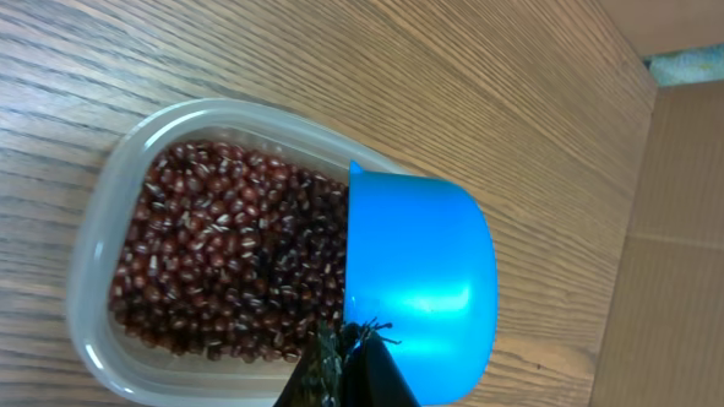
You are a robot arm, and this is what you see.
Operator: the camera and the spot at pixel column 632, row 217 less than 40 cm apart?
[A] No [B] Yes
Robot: [A]
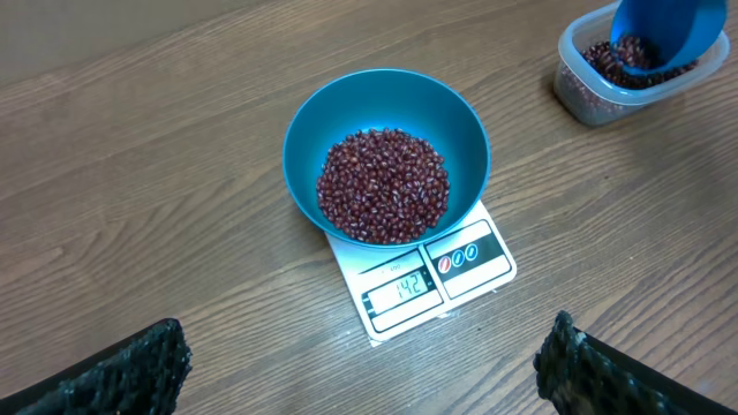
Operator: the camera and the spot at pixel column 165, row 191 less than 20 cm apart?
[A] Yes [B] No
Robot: [B]
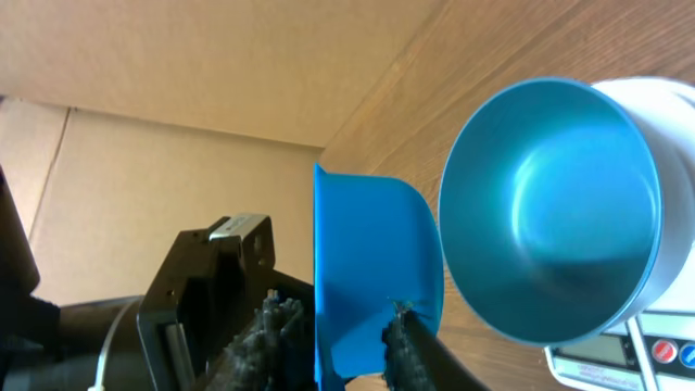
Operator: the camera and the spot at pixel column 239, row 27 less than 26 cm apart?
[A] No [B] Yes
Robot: [A]
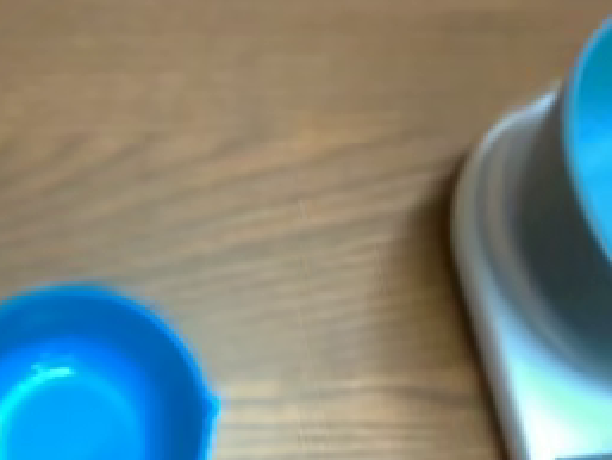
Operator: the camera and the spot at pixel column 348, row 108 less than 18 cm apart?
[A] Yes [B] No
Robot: [B]
